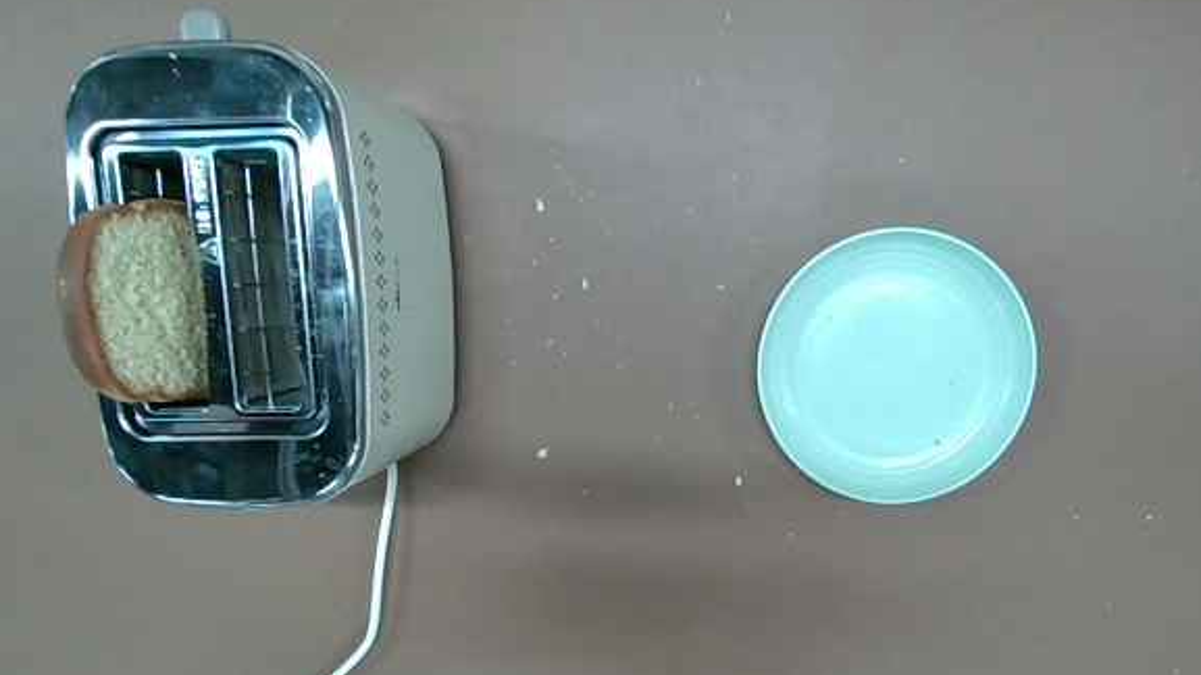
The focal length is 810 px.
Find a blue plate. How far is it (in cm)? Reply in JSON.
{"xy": [900, 340], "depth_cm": 58.5}
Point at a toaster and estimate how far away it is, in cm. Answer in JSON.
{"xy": [307, 182], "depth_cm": 41.5}
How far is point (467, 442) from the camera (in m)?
0.619
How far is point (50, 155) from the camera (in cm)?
60.2
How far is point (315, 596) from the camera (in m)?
0.646
